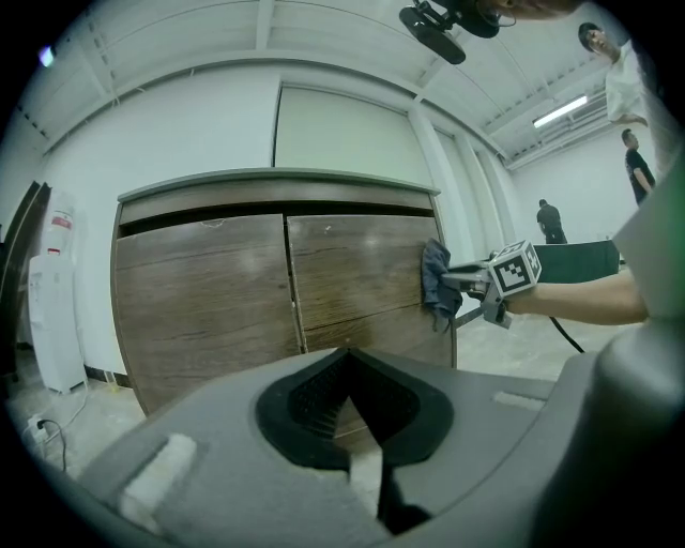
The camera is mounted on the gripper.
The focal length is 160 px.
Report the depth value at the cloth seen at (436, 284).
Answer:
34.0 centimetres.
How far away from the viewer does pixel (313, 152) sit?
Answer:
Approximately 105.4 centimetres.
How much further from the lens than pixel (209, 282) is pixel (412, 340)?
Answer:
By about 11.2 centimetres.
